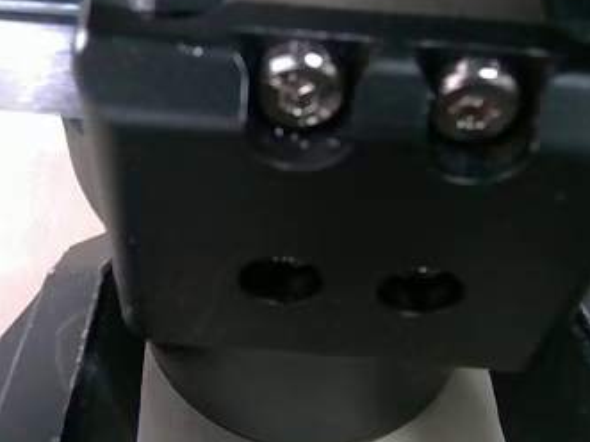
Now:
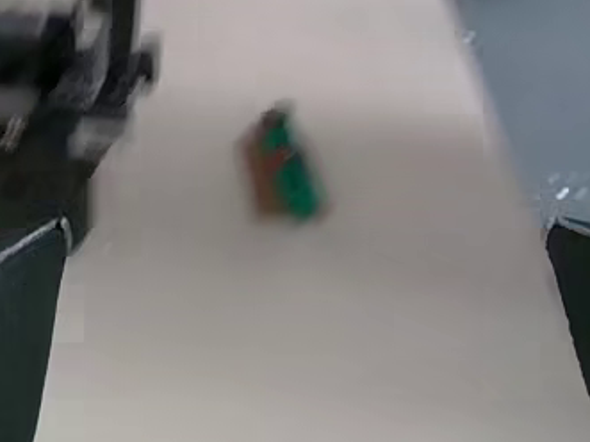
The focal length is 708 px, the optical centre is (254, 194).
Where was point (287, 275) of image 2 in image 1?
out of view
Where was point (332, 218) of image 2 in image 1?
out of view
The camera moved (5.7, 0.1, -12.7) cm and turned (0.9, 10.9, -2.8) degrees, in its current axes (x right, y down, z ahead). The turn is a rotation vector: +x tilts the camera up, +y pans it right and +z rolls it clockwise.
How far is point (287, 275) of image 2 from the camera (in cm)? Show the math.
Same point in image 1: out of view, so can't triangulate
Depth ~ 23.7 cm
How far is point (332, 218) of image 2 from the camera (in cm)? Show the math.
Same point in image 1: out of view, so can't triangulate
Depth ~ 25.6 cm
